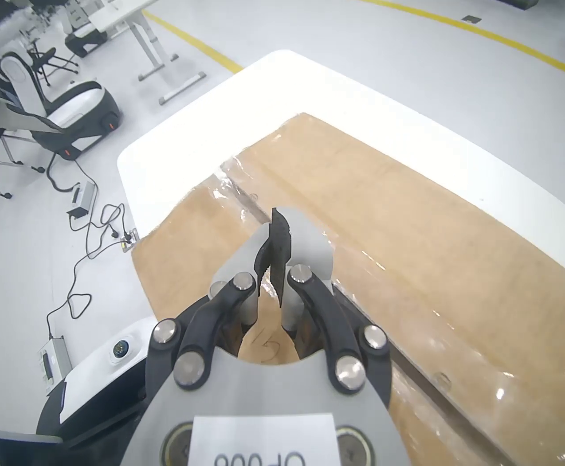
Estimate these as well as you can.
1. Is the surface at (58, 414) nearer the camera than the surface at (335, 208), or is it the reverse?
The surface at (335, 208)
2. Please report the distance between the lens and the closed brown cardboard box located at (398, 206). (in cm) Roughly is fine.
Approx. 16 cm
3. Which is farther away in this picture, the surface at (359, 130) or the surface at (140, 123)?
The surface at (140, 123)
4. Which one is more in the foreground, the surface at (450, 201) or the surface at (109, 240)?
The surface at (450, 201)
5. how far away is the surface at (233, 144) from the camera in this shot
(in cm) Roughly is fine.
Approx. 47 cm
6. Measure the straight-line distance from the closed brown cardboard box located at (398, 206) to the surface at (233, 144). (in cm) Roughly is fine.
Approx. 41 cm
